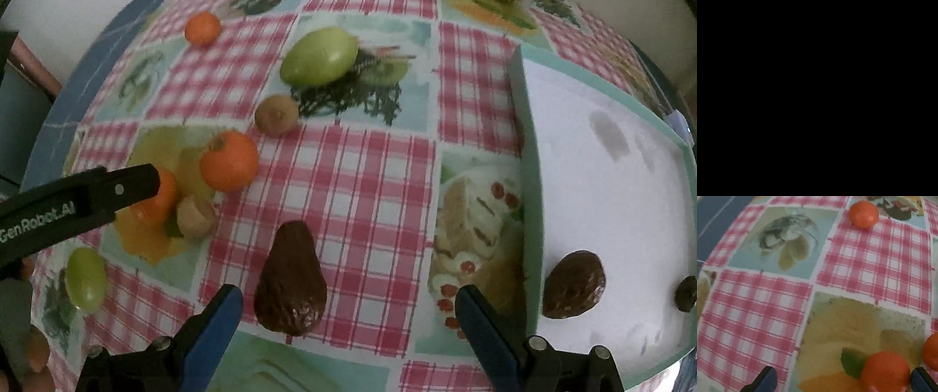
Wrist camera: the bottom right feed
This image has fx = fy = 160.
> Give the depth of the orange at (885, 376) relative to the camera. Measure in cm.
Approx. 9.4 centimetres.
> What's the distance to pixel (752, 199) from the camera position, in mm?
Approx. 247 millimetres.
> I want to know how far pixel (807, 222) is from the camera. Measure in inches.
Approx. 7.8 inches.
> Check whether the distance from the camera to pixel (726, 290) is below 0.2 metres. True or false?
True.
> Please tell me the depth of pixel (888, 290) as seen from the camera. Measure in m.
Approx. 0.149 metres.
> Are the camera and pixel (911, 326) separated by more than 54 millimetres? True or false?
True.
